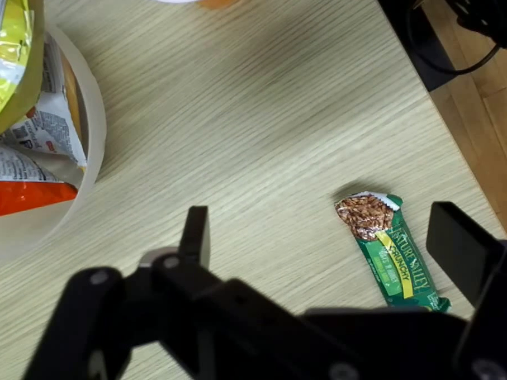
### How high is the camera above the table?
~34.9 centimeters

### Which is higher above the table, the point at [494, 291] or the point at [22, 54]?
The point at [494, 291]

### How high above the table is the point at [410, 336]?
~27.0 centimeters

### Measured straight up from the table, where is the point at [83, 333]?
~27.7 centimeters

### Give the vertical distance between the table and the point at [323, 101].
~0.0 centimeters

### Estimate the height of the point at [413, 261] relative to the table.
~2.4 centimeters

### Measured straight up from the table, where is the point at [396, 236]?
~2.4 centimeters

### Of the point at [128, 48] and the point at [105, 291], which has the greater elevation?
The point at [105, 291]

